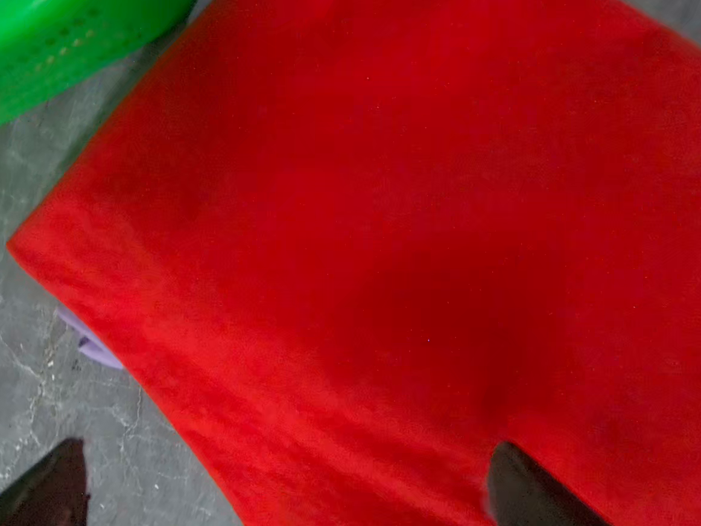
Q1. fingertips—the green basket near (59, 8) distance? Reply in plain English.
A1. Straight-line range from the fingertips to the green basket near (59, 8): 0.124 m.

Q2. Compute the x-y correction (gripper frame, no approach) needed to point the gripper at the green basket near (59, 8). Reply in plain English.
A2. In the end effector's frame, pointing the fingers straight at the green basket near (59, 8) calls for a shift of 0.062 m to the left and 0.087 m up.

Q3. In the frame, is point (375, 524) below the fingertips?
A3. Yes.

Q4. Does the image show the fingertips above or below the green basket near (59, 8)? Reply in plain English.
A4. In the image, the fingertips are below the green basket near (59, 8).

